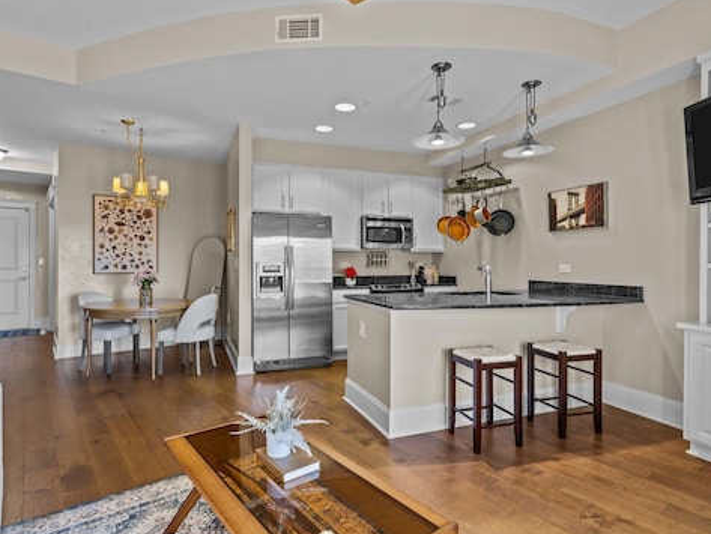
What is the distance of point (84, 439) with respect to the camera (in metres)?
3.01

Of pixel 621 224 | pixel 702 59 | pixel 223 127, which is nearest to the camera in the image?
pixel 702 59

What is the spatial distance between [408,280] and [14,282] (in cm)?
653

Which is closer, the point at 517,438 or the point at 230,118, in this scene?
the point at 517,438

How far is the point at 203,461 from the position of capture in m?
1.77

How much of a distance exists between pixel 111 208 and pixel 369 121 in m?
3.54

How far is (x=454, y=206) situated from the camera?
5927mm

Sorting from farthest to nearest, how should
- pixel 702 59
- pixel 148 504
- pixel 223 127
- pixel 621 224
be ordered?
pixel 223 127
pixel 621 224
pixel 702 59
pixel 148 504

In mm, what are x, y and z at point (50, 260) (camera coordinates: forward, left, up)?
(7054, 4903, 101)

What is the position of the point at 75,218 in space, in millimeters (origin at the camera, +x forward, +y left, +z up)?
(5425, 3459, 598)

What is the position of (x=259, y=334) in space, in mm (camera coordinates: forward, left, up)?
(4836, 1049, -730)

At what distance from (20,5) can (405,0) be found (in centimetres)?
251

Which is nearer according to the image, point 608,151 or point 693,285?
point 693,285

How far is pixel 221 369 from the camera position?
194 inches

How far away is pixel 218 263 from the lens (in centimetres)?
646

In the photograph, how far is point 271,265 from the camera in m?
4.85

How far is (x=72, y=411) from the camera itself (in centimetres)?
356

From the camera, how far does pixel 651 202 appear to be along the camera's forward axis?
348 centimetres

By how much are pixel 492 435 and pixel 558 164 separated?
265 centimetres

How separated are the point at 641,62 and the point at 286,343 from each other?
4.05m

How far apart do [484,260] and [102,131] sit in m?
4.56

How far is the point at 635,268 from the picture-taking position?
3.64 m

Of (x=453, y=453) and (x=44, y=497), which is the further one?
(x=453, y=453)
